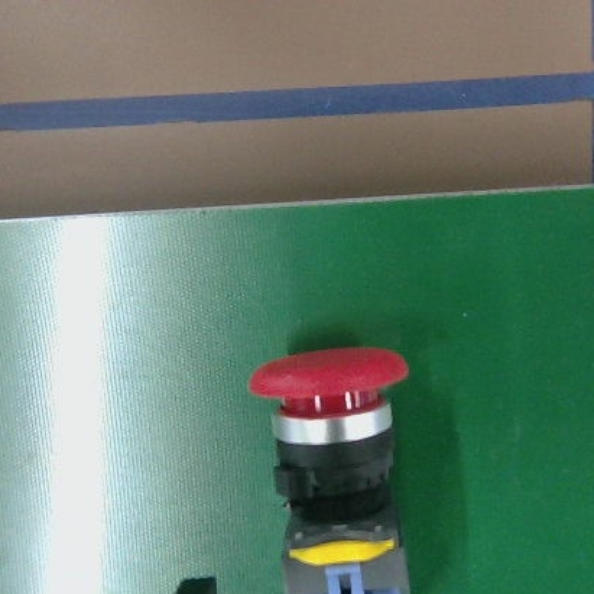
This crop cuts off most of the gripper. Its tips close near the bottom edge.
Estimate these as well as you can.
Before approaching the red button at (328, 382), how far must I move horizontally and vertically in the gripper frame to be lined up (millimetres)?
left by 21 mm / up by 48 mm

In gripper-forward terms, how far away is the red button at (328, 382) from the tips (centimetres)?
0.9 cm

